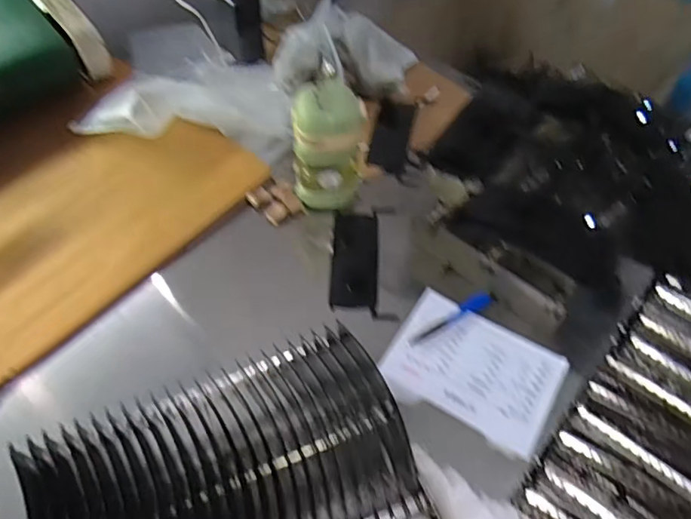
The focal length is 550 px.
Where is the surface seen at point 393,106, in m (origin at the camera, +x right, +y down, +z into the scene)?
(0.079, -0.251, 0.898)

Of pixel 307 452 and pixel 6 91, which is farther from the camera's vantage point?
pixel 6 91

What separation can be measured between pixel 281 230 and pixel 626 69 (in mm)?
1488

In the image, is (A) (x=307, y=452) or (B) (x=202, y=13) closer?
(A) (x=307, y=452)

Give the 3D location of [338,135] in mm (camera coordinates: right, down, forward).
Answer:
(-9, -148, 651)

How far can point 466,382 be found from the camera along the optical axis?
1.959 feet

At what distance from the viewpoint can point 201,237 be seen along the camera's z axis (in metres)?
0.713

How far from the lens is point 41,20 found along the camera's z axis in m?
0.775

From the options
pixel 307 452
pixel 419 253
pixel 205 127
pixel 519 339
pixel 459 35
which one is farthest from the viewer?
pixel 459 35

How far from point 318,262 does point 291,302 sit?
62 millimetres

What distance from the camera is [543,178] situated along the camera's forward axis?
61.3 centimetres

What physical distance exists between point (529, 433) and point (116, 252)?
1.717 ft

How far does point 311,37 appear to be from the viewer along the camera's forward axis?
803 mm

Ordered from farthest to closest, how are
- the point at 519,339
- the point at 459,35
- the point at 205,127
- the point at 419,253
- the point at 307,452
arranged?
1. the point at 459,35
2. the point at 205,127
3. the point at 419,253
4. the point at 519,339
5. the point at 307,452

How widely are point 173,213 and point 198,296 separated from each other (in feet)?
0.424

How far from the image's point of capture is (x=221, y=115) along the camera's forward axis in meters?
0.767

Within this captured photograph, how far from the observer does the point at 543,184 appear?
61.0 cm

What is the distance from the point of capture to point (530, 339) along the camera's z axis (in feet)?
2.084

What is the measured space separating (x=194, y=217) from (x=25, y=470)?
0.374 metres

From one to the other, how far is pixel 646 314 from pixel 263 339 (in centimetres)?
50.2

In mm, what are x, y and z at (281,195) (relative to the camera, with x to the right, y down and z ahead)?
(-89, -88, 751)

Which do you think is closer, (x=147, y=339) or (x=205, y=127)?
(x=147, y=339)

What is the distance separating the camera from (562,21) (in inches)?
74.47
